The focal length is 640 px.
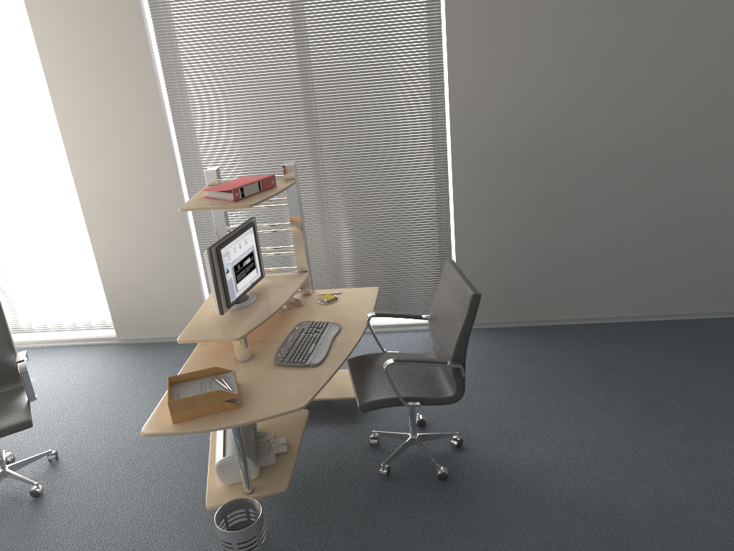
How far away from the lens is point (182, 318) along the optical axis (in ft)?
16.8

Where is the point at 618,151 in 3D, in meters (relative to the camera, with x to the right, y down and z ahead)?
(1.72, -0.84, 4.34)

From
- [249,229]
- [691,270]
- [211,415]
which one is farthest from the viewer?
[691,270]

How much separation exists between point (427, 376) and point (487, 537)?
85 cm

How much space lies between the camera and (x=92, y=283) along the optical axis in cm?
517

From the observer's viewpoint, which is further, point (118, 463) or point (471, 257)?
point (471, 257)

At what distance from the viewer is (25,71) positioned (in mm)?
4530

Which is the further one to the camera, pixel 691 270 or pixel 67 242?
pixel 67 242

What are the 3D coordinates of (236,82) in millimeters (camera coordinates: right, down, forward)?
(-913, -1344, 4439)

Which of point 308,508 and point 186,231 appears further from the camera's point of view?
point 186,231

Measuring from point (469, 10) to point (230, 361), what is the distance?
8.72 ft

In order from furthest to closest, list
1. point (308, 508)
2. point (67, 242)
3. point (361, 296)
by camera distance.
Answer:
point (67, 242) > point (361, 296) > point (308, 508)

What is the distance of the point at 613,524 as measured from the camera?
9.87 ft

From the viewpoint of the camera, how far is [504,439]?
3662mm

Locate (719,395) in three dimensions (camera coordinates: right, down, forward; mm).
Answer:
(2136, 728, 3853)

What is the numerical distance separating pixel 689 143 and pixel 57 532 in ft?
14.8

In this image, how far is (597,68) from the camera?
4147 millimetres

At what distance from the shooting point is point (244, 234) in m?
3.53

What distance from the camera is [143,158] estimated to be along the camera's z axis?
183 inches

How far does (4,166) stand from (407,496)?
3982mm

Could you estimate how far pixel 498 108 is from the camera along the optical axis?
4.30m

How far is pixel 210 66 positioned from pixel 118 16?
66 centimetres

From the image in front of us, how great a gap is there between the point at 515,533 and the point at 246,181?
228cm
